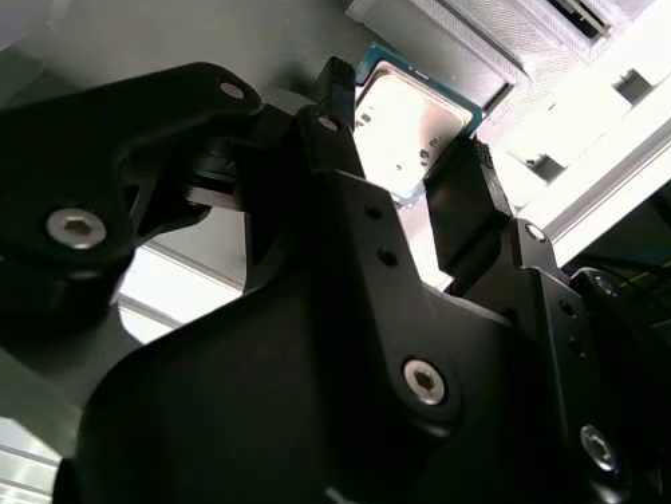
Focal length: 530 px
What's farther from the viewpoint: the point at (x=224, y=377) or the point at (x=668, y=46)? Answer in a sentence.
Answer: Of the pair the point at (x=224, y=377) and the point at (x=668, y=46), the one farther out is the point at (x=668, y=46).
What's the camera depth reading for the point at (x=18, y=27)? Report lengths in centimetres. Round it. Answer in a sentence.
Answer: Along the camera's viewing axis, the point at (x=18, y=27) is 14cm out.
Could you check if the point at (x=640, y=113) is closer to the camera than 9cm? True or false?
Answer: False.
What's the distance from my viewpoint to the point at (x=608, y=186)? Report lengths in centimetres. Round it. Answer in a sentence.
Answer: The point at (x=608, y=186) sits 20cm from the camera.
